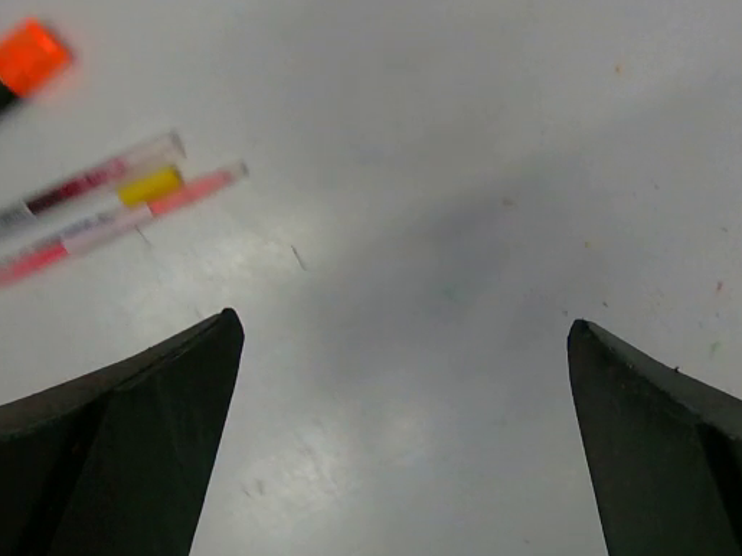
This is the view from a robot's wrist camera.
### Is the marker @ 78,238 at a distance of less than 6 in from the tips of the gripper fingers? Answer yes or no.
No.

